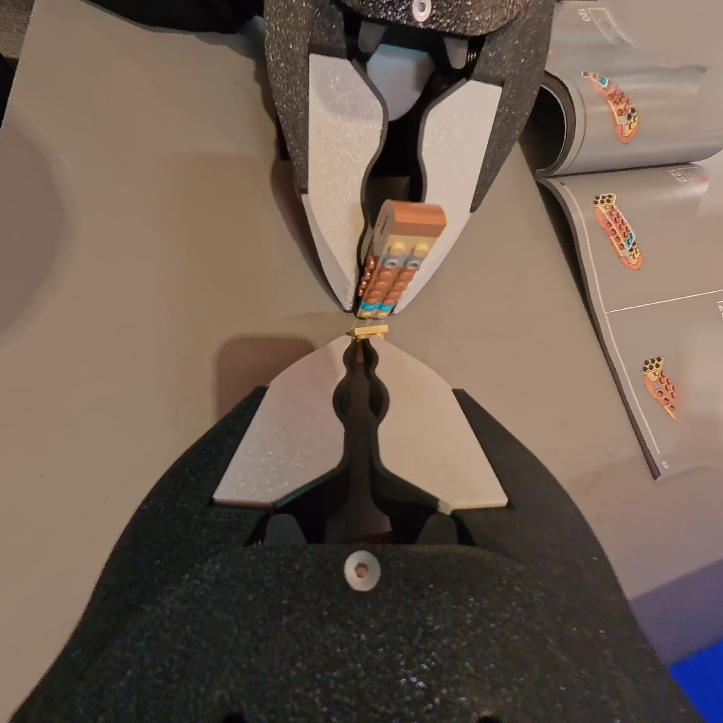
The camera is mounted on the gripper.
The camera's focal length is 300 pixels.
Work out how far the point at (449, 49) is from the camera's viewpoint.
10.0 centimeters.
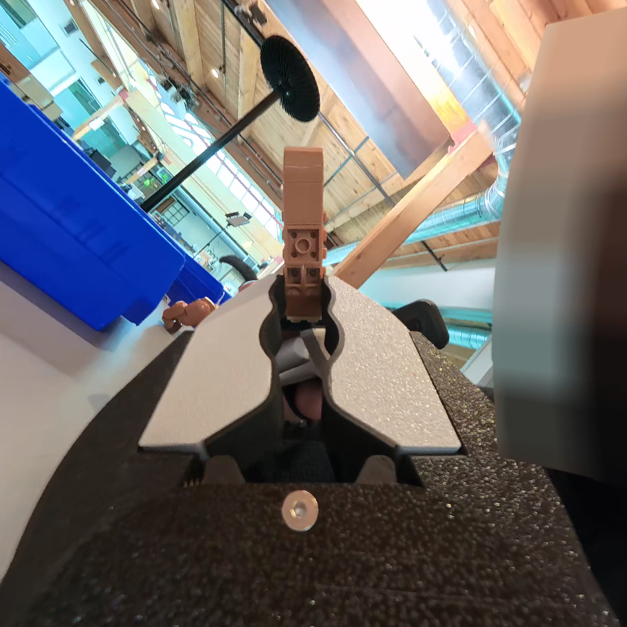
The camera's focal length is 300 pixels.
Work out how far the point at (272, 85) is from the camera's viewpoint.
156.5 centimeters.
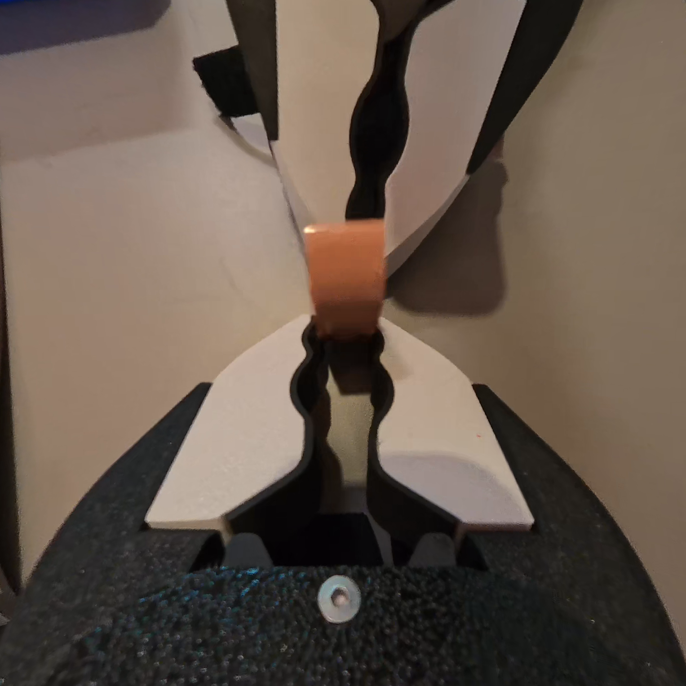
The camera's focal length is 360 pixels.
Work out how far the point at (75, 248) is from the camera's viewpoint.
15.2 centimeters.
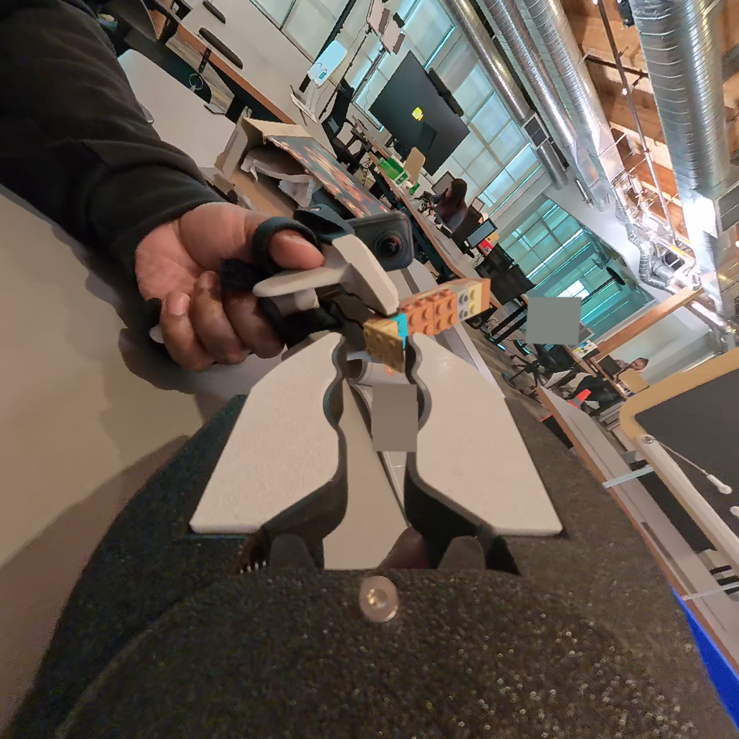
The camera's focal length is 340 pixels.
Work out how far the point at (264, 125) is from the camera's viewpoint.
48.9 centimeters.
